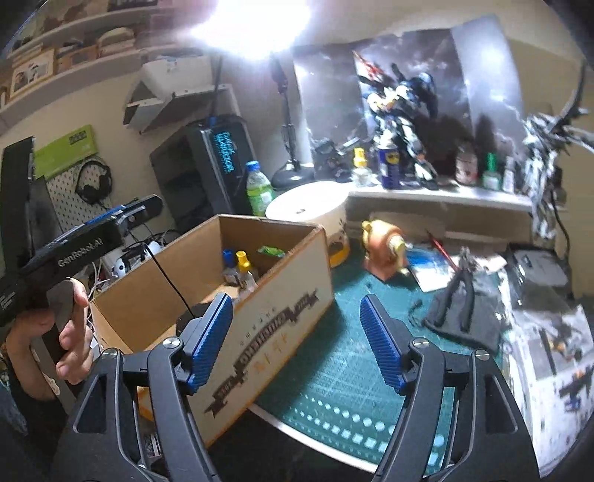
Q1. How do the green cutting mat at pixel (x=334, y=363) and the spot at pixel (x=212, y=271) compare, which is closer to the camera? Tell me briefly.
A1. Looks like the green cutting mat at pixel (x=334, y=363).

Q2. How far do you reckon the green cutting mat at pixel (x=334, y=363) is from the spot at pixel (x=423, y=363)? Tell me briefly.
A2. I'd say 257mm.

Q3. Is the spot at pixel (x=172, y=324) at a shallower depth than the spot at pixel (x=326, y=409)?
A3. no

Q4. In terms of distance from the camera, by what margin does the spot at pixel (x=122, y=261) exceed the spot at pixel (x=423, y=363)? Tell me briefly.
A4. Around 561mm, I think.

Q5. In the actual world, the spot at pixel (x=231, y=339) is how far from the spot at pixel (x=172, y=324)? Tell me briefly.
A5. Around 288mm, point to point.

